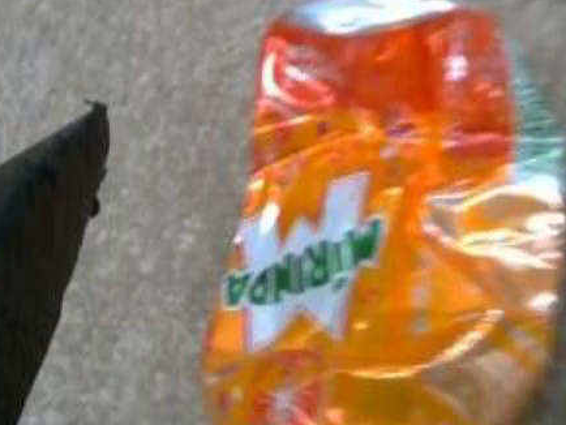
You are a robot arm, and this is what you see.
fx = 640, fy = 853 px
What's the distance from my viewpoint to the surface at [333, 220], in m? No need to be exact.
Close to 0.16 metres.
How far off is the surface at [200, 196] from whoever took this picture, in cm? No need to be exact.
Its depth is about 26 centimetres.
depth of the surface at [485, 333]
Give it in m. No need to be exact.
Looks like 0.14 metres.
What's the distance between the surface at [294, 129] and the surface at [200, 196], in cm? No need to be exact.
About 9 centimetres.
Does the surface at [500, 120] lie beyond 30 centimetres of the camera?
No.
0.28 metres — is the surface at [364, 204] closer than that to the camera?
Yes.
